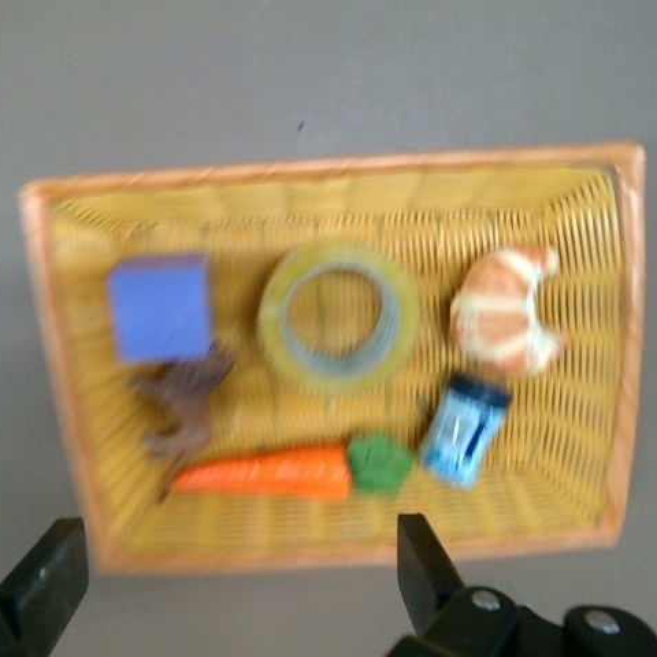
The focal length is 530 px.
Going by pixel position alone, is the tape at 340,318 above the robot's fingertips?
yes
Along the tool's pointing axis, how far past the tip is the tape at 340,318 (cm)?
approx. 25.4 centimetres
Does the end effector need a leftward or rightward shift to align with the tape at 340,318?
right
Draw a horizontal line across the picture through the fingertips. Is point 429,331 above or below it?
above
